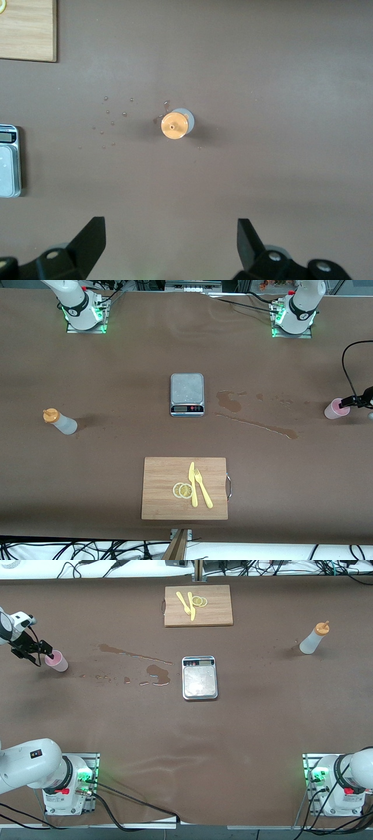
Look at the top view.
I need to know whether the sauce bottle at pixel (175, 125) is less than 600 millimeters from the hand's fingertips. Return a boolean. True
